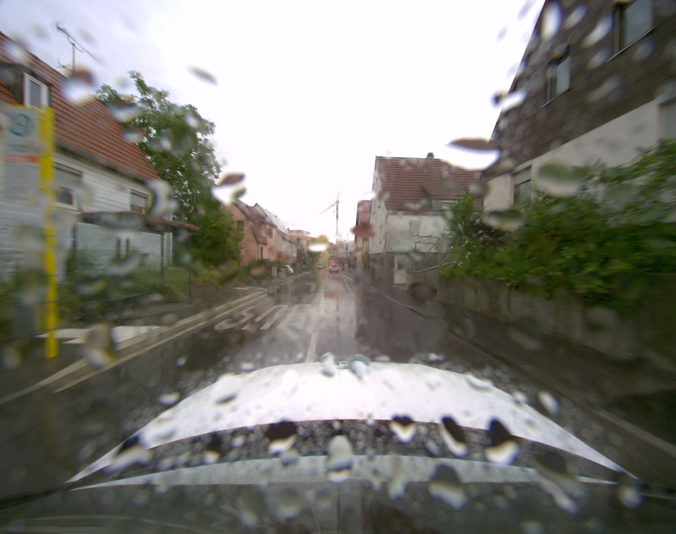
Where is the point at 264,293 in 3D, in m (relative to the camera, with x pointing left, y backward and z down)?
(4.14, -13.40, 1.45)

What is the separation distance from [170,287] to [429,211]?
15786mm

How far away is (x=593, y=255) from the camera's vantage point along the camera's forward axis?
4.44 meters

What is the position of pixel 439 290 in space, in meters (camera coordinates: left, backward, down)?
(-3.62, -9.46, 0.91)

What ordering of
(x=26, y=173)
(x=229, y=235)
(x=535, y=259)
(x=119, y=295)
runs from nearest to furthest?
(x=26, y=173) → (x=535, y=259) → (x=119, y=295) → (x=229, y=235)

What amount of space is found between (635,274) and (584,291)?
0.59 metres

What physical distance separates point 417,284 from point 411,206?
721 centimetres

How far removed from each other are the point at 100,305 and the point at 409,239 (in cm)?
1480

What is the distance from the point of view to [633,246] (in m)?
4.02

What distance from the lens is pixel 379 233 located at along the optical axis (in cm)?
2076

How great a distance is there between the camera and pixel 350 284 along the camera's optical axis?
5422 centimetres

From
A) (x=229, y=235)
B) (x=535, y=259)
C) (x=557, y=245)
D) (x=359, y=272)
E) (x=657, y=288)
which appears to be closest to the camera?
(x=657, y=288)

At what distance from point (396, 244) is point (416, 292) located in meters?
5.97

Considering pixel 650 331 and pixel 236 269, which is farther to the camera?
pixel 236 269

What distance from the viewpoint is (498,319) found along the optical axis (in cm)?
604

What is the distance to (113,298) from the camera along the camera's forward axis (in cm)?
641

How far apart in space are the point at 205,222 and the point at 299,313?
1105cm

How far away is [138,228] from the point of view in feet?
25.4

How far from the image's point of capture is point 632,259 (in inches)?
155

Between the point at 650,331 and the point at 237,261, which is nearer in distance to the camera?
the point at 650,331

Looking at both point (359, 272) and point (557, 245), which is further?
point (359, 272)

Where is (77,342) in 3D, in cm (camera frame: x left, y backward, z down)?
(447, -427, 128)

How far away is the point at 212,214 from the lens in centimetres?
1795
